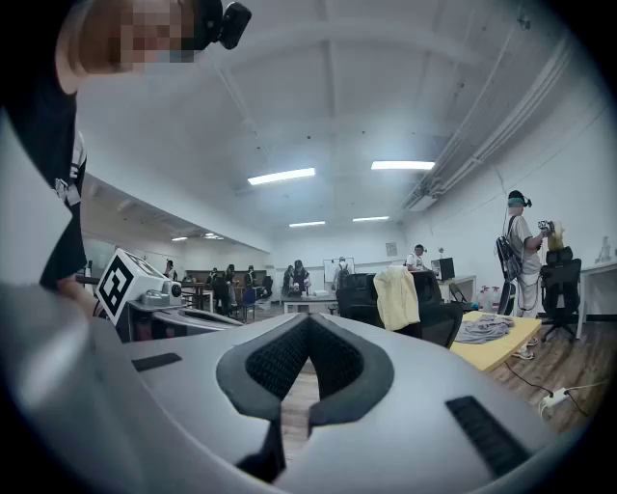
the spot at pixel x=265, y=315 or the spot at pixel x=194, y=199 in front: The spot at pixel x=194, y=199.
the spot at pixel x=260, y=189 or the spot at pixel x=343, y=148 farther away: The spot at pixel x=260, y=189.
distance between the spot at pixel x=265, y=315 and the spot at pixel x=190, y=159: 15 feet.
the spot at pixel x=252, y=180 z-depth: 8 feet.
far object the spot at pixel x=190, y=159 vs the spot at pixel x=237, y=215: The spot at pixel x=237, y=215.
